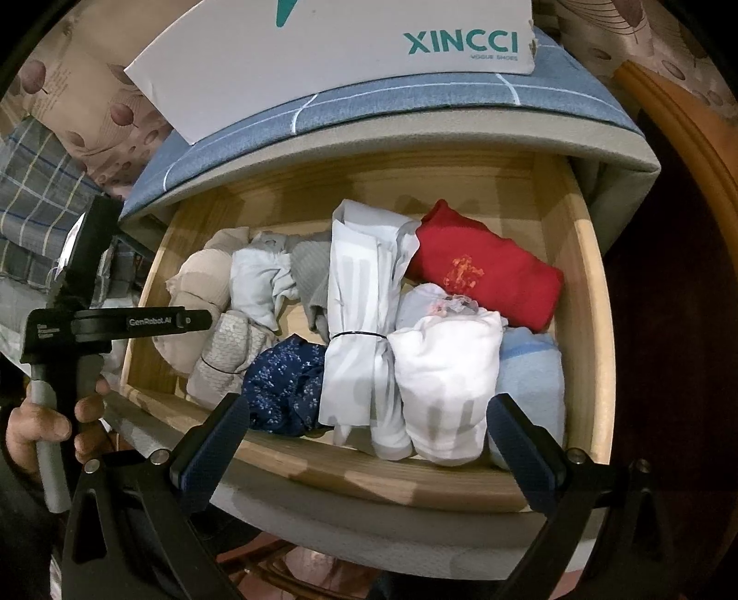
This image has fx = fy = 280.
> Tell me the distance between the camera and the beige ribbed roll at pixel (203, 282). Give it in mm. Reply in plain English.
About 258 mm.
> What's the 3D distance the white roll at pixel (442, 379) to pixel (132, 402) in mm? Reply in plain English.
approx 289 mm
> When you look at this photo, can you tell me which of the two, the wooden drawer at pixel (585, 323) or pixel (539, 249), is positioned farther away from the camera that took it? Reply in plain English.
I'd go with pixel (539, 249).
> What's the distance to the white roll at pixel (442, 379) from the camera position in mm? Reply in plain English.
The white roll at pixel (442, 379) sits about 149 mm away.
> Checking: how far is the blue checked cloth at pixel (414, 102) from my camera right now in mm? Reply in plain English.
Roughly 120 mm.
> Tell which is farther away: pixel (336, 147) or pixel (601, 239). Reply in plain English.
Pixel (601, 239) lies farther out.
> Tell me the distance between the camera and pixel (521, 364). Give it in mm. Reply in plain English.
Somewhere near 157 mm.
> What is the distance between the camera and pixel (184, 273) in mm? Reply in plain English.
Depth: 261 mm.
